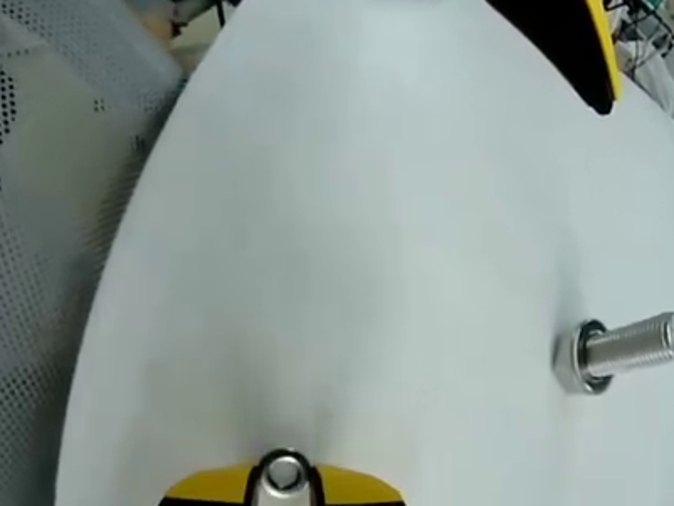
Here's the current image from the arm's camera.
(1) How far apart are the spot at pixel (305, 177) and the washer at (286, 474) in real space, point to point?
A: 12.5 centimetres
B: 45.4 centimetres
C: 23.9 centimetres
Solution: A
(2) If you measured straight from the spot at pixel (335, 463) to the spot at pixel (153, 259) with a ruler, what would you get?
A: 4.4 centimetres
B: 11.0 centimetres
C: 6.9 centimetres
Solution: B
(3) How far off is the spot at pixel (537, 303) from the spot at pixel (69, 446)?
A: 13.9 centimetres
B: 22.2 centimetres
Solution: B
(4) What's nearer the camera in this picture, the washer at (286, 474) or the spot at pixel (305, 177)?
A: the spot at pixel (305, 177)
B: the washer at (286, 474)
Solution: B
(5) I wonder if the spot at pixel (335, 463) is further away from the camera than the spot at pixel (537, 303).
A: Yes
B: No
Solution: B
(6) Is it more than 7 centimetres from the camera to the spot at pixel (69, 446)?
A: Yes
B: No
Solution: A
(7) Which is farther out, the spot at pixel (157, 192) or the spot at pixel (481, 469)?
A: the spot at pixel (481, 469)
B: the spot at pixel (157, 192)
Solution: B
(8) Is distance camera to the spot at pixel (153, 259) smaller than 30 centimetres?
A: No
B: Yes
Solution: B
